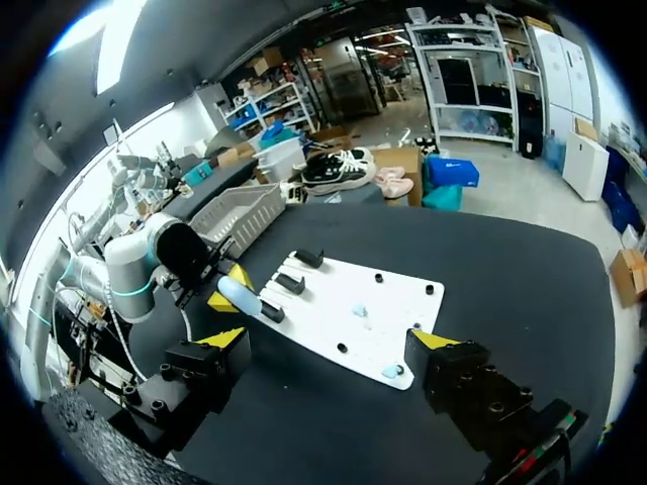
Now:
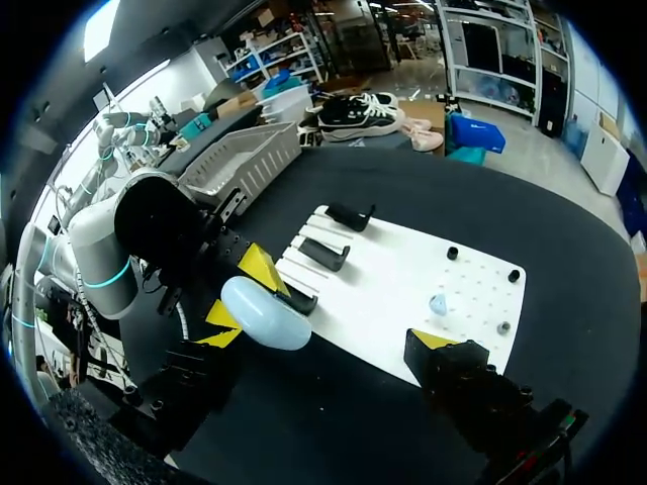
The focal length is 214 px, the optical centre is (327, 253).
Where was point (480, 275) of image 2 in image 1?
[400, 291]
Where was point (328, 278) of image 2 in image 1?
[292, 298]
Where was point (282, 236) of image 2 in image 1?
[265, 273]
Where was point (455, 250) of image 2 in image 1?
[380, 275]
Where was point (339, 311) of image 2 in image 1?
[298, 320]
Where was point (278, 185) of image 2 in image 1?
[265, 236]
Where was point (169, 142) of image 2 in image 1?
[174, 188]
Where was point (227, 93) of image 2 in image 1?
[227, 141]
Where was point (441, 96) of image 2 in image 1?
[419, 139]
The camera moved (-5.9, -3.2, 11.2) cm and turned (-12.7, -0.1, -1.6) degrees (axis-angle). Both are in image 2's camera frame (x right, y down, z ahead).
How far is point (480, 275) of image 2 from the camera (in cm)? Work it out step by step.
Same point in image 1: (400, 291)
Lens distortion: too large to triangulate
Estimated depth: about 18.6 cm
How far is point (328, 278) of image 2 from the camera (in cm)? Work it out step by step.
Same point in image 1: (292, 298)
Lens distortion: small
Without the rotation = (292, 298) rotated by (12.7, 0.1, 1.6) degrees = (293, 249)
Disparity in x = 293 - 328 = -35 px
Pixels from centre = 293 - 327 = -34 px
Depth = (focal length * move right - pixels from centre * move ahead) / disparity = (214 * (-5.9) - (-34) * 11.2) / (-35) = (-1262.6 - (-380.8)) / (-35) = -881.8 / (-35) = 25.2 cm
